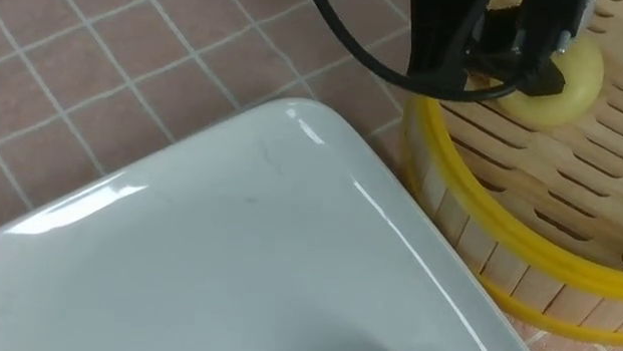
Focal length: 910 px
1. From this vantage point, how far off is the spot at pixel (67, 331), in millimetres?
441 millimetres
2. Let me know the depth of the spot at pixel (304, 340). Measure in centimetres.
44.4 centimetres
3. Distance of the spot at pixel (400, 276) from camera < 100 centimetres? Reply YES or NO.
YES
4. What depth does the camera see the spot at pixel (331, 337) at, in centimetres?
44.6 centimetres
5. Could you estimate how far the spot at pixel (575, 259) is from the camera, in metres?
0.407 metres
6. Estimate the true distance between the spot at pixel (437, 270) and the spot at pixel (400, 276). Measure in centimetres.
1.9 centimetres
